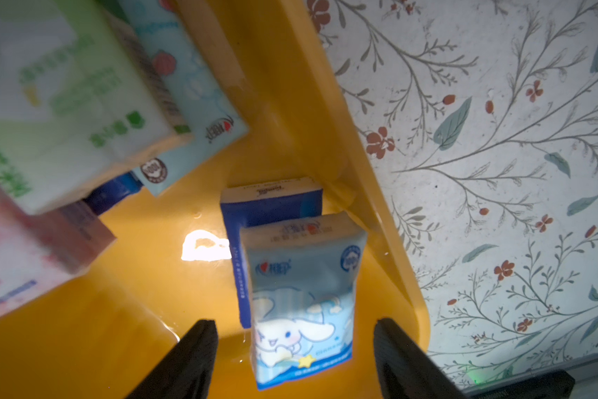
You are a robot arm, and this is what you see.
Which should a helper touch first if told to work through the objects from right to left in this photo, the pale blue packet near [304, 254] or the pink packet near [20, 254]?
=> The pale blue packet
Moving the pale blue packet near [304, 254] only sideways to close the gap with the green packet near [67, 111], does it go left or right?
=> Left
